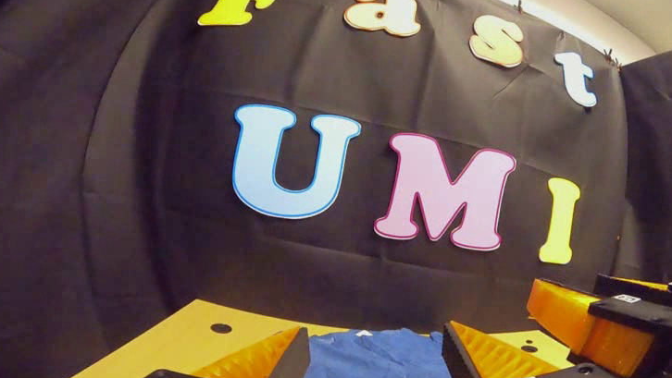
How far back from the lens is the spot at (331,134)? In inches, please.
About 29.7 inches.
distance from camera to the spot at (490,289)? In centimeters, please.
About 73.0 centimeters.
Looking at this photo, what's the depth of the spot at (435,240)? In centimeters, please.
About 74.1 centimeters.
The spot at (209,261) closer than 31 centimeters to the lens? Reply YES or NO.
NO.
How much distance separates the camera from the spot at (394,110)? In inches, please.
About 30.1 inches.
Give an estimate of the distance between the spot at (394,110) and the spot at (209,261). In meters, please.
About 0.685 meters.
